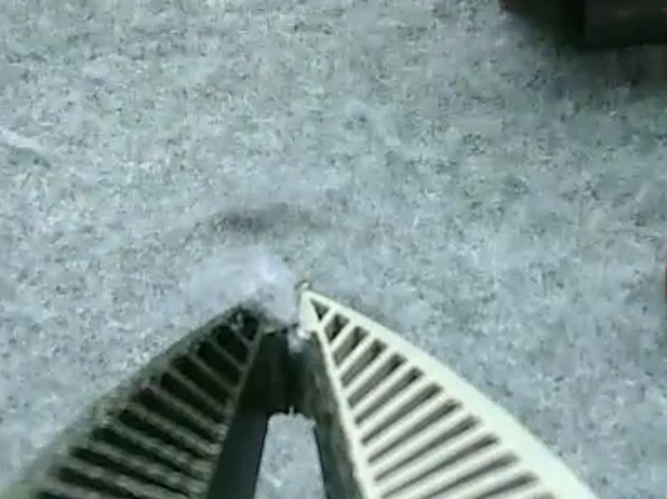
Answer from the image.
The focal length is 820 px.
Please compare pixel 597,309 and pixel 91,102 and say which is nearer to the camera. -> pixel 597,309
What's the camera's distance to pixel 388,262? -> 0.169 meters
Need depth of pixel 209,276 from the camera. -> 0.173 meters
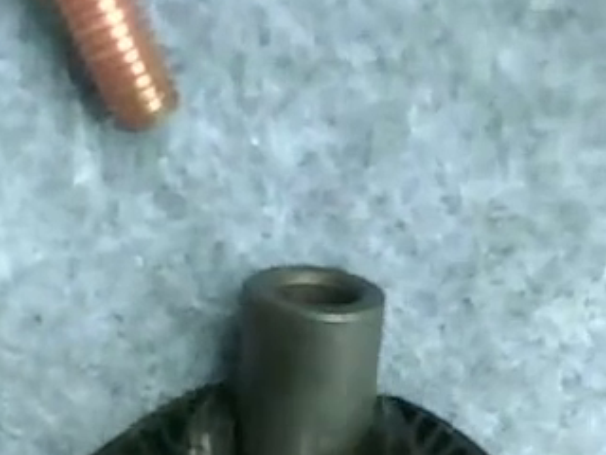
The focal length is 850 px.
What's the camera's distance to pixel 453,368? -> 0.117 meters
Need depth of the dark sleeve @ 305,395 from the camera. -> 0.101 meters
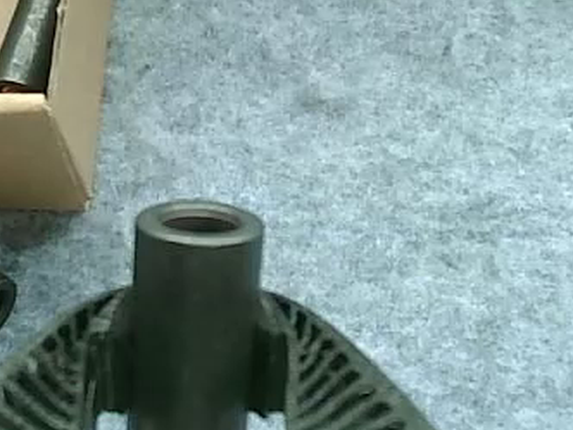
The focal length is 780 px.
What's the camera's distance to the dark sleeve @ 192,315? -> 0.106 meters
Need depth of pixel 492,301 from the camera. -> 0.204 meters
